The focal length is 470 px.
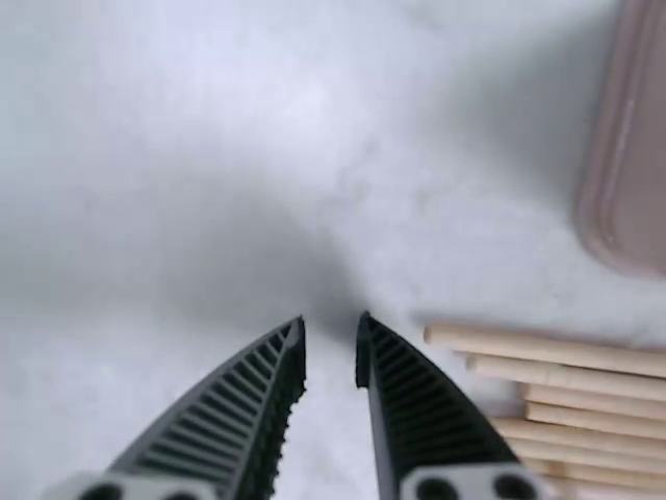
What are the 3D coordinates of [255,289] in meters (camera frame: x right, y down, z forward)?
(-0.022, 0.010, 0.132)

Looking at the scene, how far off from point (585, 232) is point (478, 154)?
1.37 inches

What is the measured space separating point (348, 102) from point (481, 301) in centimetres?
6.4

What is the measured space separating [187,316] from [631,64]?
13.0 centimetres

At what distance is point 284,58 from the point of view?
117 mm

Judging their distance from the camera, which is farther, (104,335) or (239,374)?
(104,335)

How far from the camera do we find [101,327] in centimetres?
13.6

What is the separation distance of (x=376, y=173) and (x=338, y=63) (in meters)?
0.029

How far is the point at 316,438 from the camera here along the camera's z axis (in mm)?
142

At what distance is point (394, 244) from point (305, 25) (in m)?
0.059

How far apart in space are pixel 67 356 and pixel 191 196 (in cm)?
6.2

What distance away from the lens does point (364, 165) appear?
0.402 ft

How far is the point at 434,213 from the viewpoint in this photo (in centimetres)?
12.5

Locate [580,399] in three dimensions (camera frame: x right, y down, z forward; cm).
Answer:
(6.7, 4.0, 12.8)

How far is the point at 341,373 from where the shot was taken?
0.137 m

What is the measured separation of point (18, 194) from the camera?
0.127m

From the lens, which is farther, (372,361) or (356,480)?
(356,480)

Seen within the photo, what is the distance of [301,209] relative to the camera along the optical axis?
0.413 ft

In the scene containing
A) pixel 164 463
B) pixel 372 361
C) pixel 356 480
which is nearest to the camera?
pixel 164 463

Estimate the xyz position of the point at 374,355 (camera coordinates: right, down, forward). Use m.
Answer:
(0.010, 0.024, 0.110)

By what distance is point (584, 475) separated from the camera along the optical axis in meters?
0.134

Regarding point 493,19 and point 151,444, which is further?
point 493,19

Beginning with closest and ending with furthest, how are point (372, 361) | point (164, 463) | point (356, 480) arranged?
point (164, 463), point (372, 361), point (356, 480)
